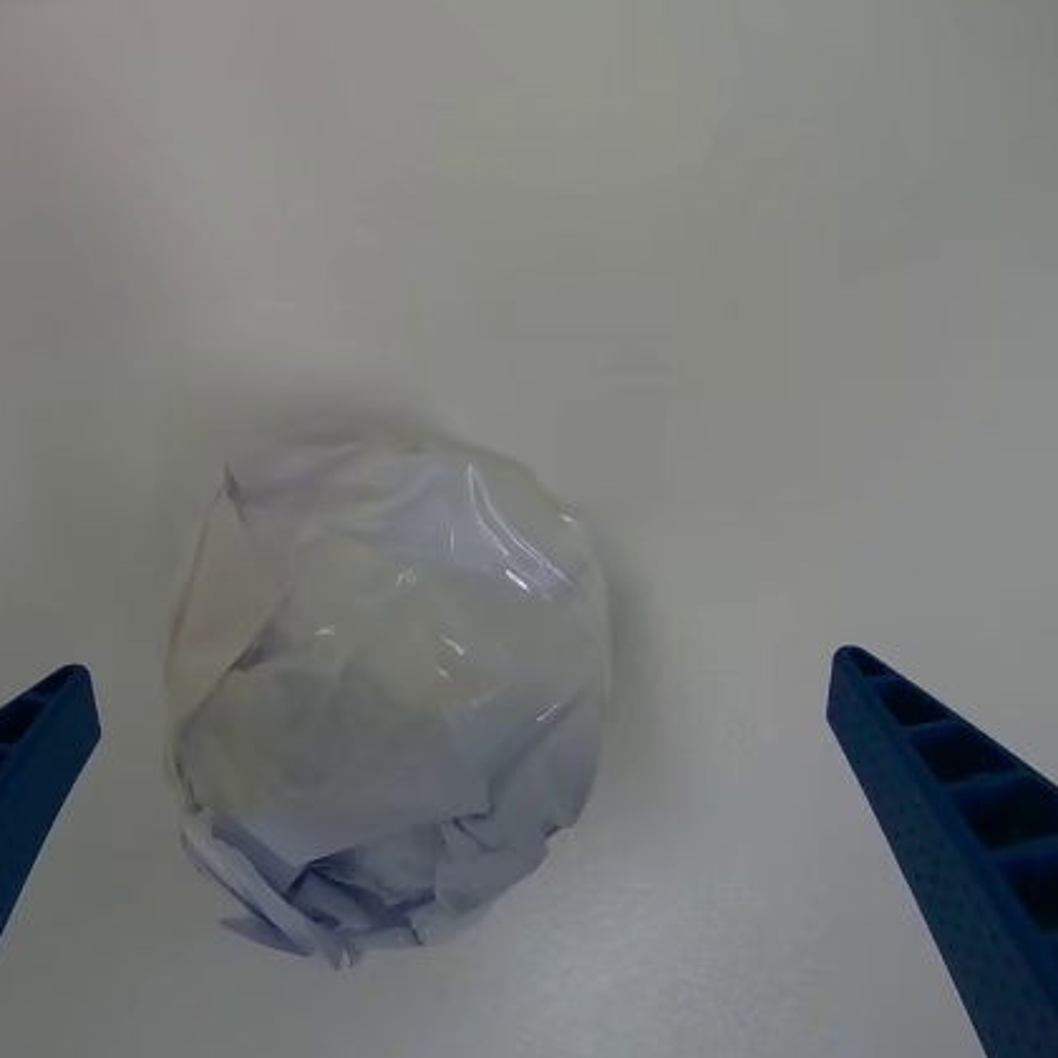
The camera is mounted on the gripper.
Looking at the trash, how wide is it? Use mm. Return JSON. Answer: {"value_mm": 63}
distance from camera to the trash? Use mm. Return JSON. Answer: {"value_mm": 126}
